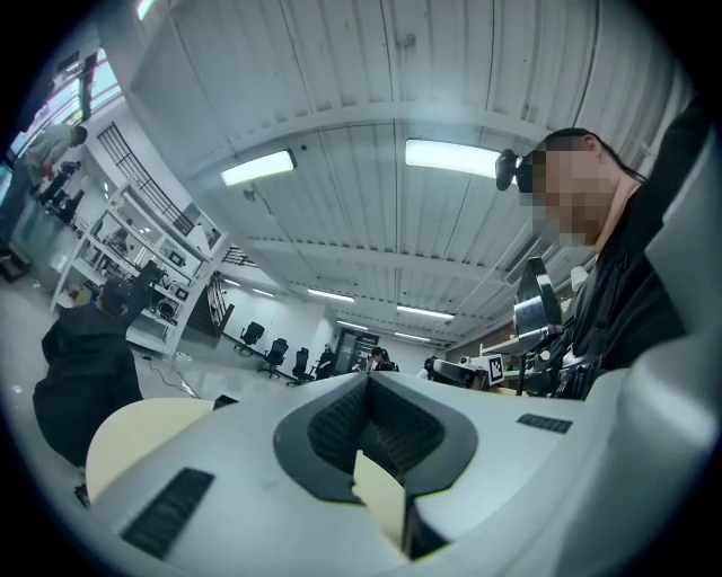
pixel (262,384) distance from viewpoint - 343 cm
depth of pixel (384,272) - 319 cm
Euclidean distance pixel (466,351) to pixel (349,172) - 531 cm
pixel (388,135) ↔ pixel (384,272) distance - 227 cm
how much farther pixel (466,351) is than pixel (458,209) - 282 cm
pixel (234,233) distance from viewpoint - 305 cm
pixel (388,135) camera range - 118 cm
